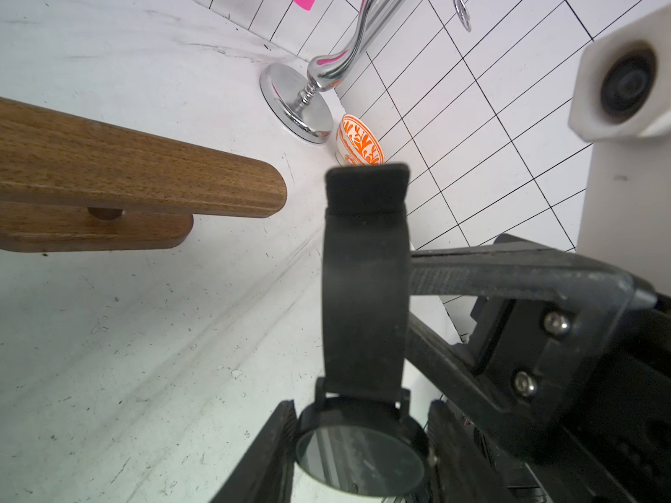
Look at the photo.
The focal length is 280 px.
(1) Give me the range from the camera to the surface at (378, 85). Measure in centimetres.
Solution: about 70.3cm
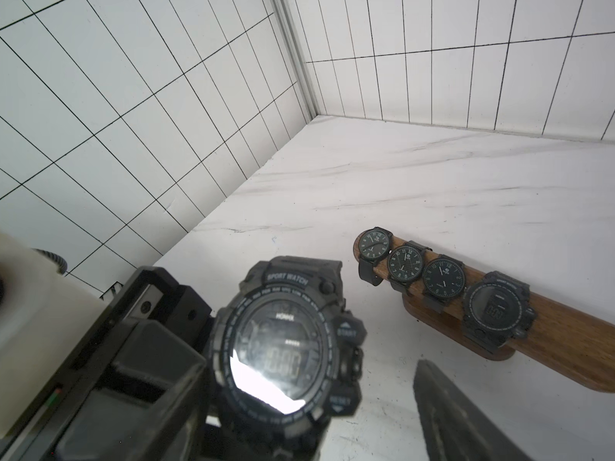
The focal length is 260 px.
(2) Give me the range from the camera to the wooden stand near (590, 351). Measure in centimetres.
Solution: about 20.0cm
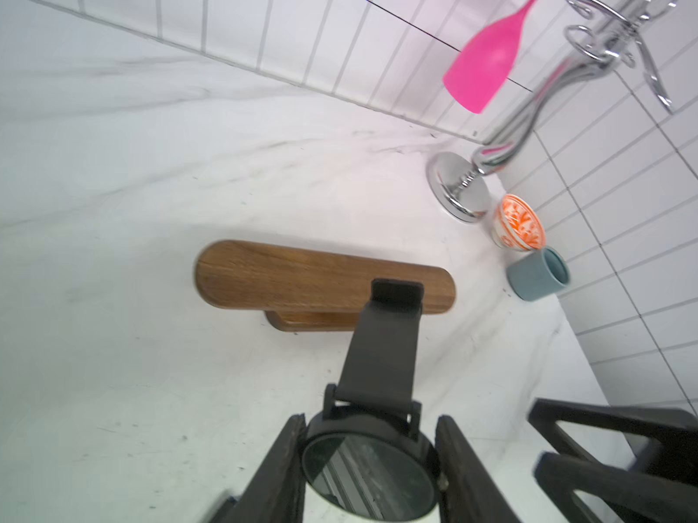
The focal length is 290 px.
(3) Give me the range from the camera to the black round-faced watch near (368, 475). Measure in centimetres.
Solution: about 8.0cm
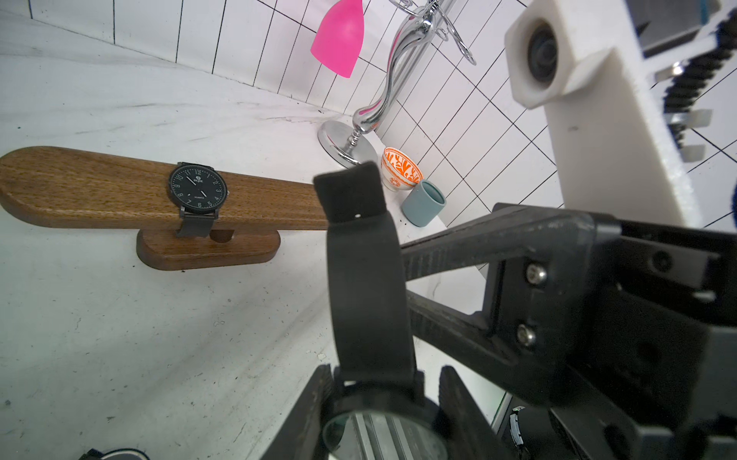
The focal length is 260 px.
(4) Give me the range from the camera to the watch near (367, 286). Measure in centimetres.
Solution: about 7.2cm
